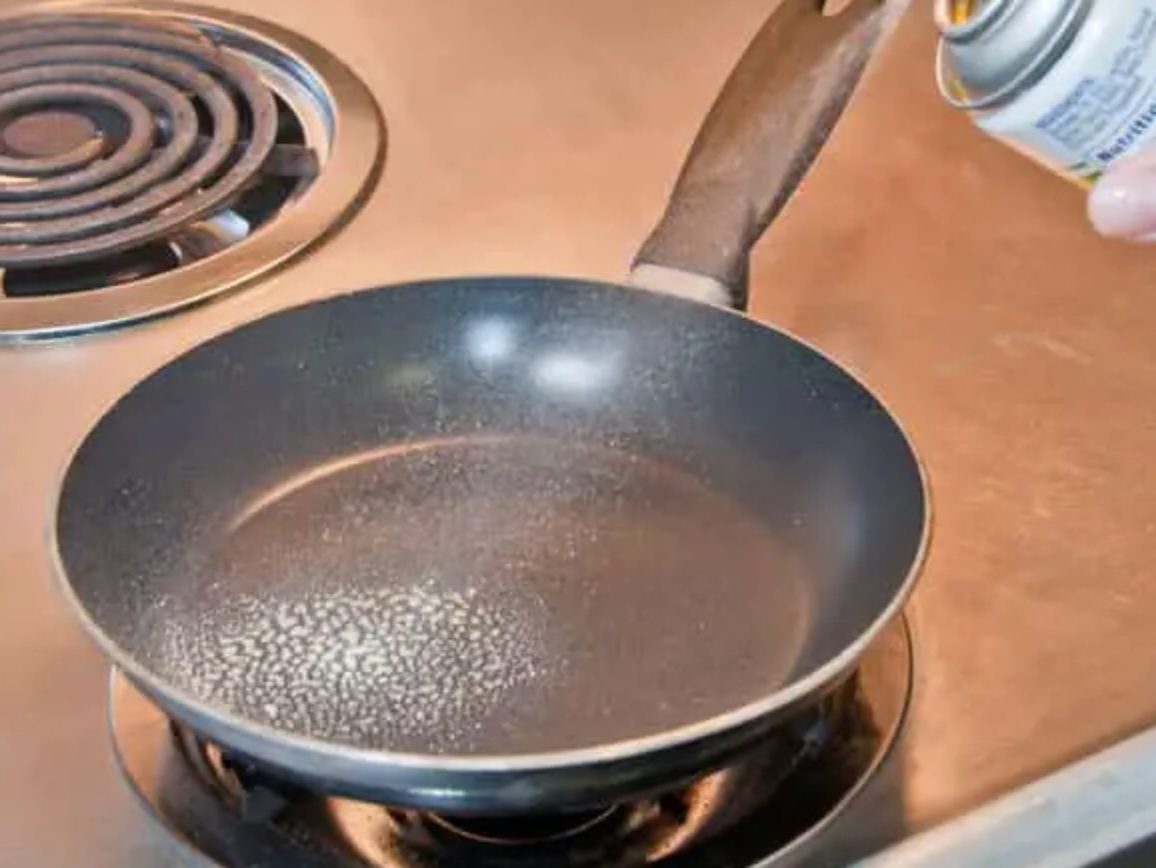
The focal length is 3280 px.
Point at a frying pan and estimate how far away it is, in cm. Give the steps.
Location: (521, 499)
Edges: (137, 685), (821, 355)
Size in pixels = √((821 - 137)² + (685 - 355)²) = 759 px
Actual size ≈ 19.8 cm
Depth = focal length · actual size / size in pixels = 3280 · 19.8 / 759 = 85.6 cm
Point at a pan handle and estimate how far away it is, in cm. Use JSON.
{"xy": [769, 129], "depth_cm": 94.1}
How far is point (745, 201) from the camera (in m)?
0.92
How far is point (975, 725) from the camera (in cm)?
82.8
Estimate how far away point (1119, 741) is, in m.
0.82
